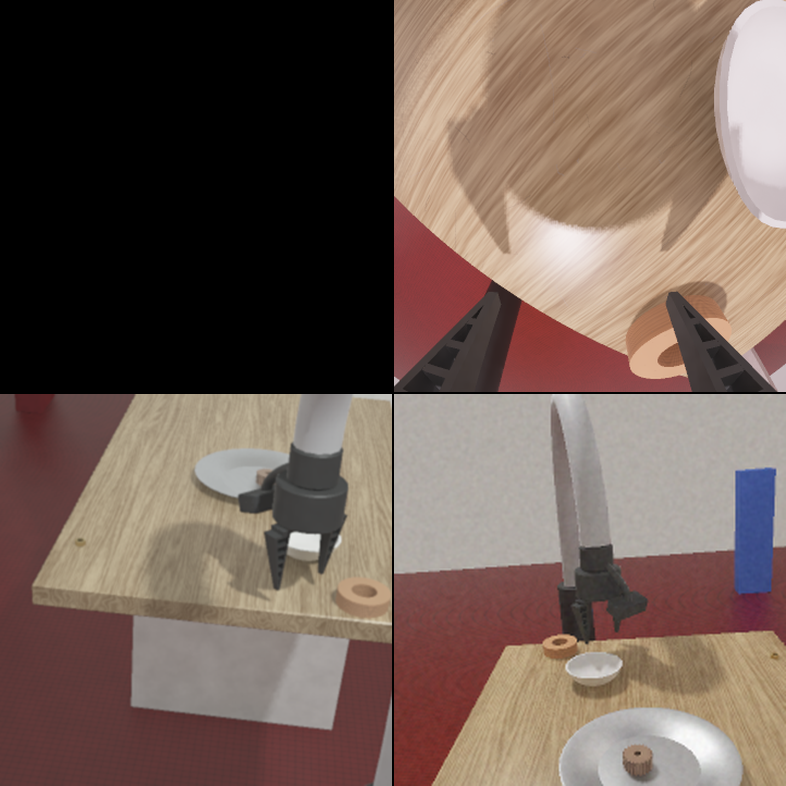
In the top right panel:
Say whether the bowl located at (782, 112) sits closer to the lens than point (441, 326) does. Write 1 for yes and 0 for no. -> 1
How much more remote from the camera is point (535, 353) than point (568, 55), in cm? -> Approximately 138.3 cm
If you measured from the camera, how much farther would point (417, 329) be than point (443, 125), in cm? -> Approximately 132.3 cm
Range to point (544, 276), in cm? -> Approximately 10.9 cm
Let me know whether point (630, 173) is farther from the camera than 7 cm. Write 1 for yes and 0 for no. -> 1
